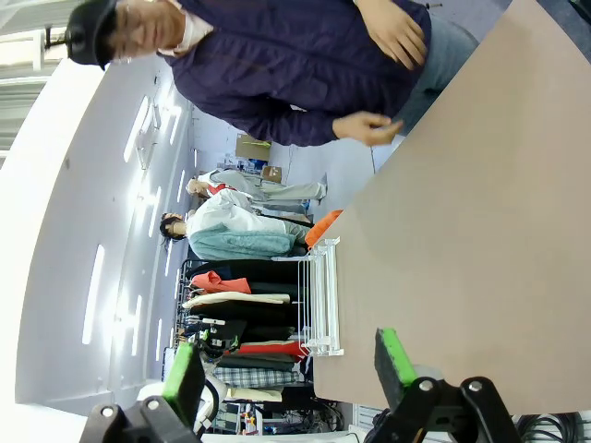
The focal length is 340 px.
Prompt: Guess how far point (475, 410) is from the lens. Measure in millimetres. Format: JSON
Response: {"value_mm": 80}

Prompt: am i right that point (172, 425) is further from camera than point (297, 77)
Format: JSON
Response: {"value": false}

Prompt: Is it point (297, 61) or point (443, 397) that's farther from the camera? Format: JSON
Response: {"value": "point (297, 61)"}

Prompt: So how far is point (409, 418) from point (172, 425) in millimetres? Format: JSON
Response: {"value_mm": 68}

Prompt: How far away from the viewer does point (409, 418) sit in millimetres? Format: JSON
Response: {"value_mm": 83}

Prompt: Checking: how far is point (297, 61) from point (297, 77) in millimetres? Format: JSON
Response: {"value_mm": 34}

